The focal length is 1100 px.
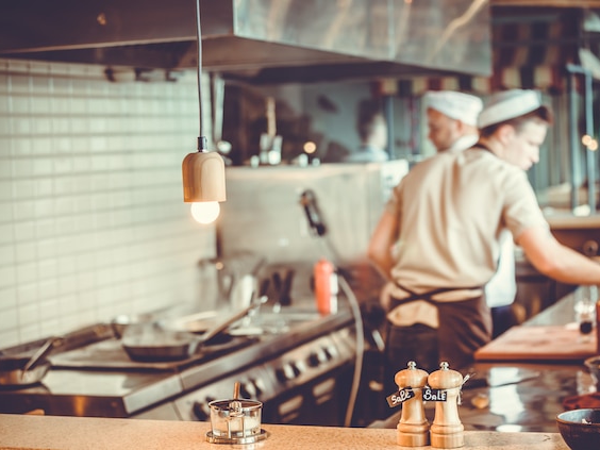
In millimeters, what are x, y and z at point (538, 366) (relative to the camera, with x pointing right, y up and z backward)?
(822, -487, -3762)

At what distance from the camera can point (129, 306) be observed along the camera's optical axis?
4.88 metres

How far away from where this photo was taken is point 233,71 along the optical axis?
18.8 ft

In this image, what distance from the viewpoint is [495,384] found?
345 centimetres

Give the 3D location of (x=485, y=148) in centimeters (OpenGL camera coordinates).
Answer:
(77, 32, -454)

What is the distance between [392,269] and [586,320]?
35.4 inches

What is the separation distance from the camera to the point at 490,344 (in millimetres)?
4071

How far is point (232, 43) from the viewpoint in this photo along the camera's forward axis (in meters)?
3.76

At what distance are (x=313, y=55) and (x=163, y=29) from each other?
3.67 feet

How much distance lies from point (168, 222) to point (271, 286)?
2.26 ft

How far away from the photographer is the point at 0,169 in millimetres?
4093

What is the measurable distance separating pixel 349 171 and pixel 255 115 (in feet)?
2.76

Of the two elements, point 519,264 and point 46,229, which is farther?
point 519,264

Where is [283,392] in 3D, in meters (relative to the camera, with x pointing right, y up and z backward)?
(-0.07, -0.68, -4.47)

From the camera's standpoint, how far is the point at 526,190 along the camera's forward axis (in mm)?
4296

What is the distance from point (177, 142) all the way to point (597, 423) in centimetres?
353

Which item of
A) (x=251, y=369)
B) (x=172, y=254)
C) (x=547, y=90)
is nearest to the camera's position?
(x=251, y=369)

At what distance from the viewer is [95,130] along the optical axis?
4.67 m

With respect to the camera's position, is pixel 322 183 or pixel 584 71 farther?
pixel 584 71

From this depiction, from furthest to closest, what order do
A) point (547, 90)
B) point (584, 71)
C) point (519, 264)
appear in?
1. point (547, 90)
2. point (584, 71)
3. point (519, 264)

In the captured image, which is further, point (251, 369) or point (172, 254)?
point (172, 254)

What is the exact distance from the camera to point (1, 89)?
409 cm

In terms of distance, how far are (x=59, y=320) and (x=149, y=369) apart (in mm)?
673
